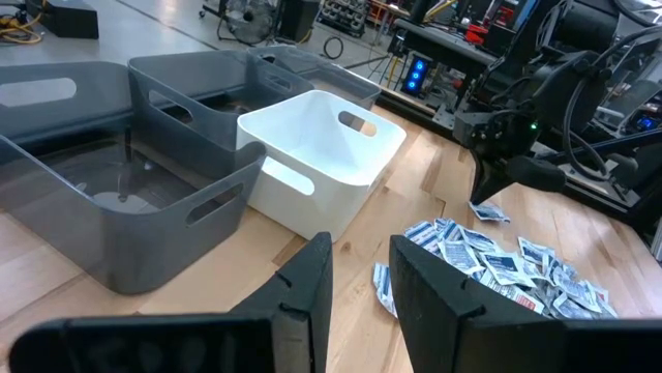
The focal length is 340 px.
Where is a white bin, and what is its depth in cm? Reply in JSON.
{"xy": [327, 161], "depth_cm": 47.9}
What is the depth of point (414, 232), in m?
0.395
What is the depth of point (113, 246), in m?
0.216
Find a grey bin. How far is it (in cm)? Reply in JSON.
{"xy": [122, 187], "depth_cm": 33.5}
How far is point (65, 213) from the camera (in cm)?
22.3
